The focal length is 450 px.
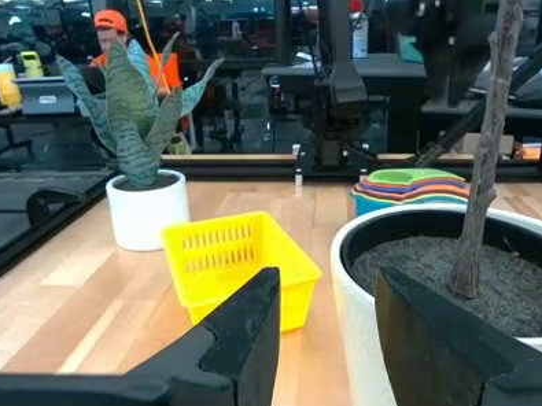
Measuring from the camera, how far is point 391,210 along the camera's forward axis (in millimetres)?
274

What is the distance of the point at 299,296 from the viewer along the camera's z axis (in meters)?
0.363

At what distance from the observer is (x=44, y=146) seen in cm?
372.6

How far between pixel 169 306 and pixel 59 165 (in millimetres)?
3647

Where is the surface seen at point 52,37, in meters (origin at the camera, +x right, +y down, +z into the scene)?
(-1.712, -1.298, 3.528)

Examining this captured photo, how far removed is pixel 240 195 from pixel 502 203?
39.4 centimetres

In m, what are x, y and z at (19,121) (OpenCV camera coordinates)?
(-1.173, -0.382, 2.104)

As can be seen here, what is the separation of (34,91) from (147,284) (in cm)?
207.6

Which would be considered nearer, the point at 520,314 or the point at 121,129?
the point at 520,314

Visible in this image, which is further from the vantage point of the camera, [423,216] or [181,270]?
[181,270]

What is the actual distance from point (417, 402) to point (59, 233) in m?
0.604

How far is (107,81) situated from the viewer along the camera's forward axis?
0.483 meters

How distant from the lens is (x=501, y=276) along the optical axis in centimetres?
22.6

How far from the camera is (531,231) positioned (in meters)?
0.235

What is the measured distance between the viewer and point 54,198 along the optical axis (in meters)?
0.649

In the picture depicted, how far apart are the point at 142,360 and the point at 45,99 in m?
2.169

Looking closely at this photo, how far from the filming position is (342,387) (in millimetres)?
319

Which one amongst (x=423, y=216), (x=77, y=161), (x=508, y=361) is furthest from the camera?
(x=77, y=161)

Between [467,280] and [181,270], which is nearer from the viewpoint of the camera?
[467,280]

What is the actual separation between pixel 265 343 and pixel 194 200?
0.633m

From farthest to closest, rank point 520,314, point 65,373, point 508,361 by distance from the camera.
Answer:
point 65,373 → point 520,314 → point 508,361

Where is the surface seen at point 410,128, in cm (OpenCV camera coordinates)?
(34.0, -18.1, 106.8)

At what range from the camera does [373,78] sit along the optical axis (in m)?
1.038
